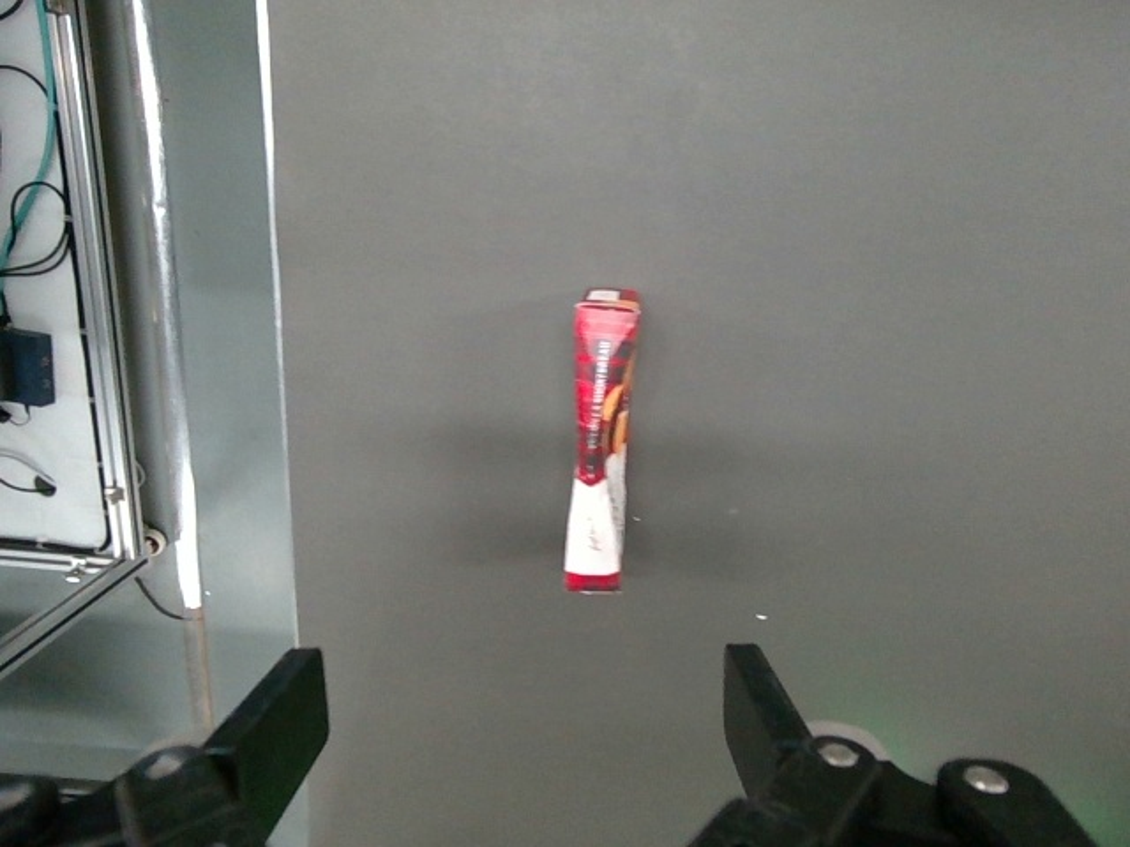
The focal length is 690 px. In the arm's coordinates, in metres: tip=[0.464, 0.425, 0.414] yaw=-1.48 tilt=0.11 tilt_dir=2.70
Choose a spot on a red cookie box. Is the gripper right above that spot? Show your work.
Red cookie box: pixel (601, 443)
Spot straight below the gripper: (574, 390)
Gap right in the picture ≈ 0.018 m
Gap up in the picture ≈ -0.036 m
Picture right, in the arm's axes = (cos(yaw), sin(yaw)) = (cos(-1.48), sin(-1.48)) = (0.091, -0.996)
Picture up, in the arm's axes = (-sin(yaw), cos(yaw)) = (0.996, 0.091)
Move = gap right · picture right + gap up · picture up = 0.018 · (0.091, -0.996) + (-0.036) · (0.996, 0.091) = (-0.034, -0.021) m
Goal = tip + move = (0.464, 0.425) + (-0.034, -0.021) = (0.430, 0.404) m
Distance to move = √((-0.034)² + (-0.021)²) = 0.040 m
Lined up (within 0.02 m)? 0.040 ≥ 0.02, so no
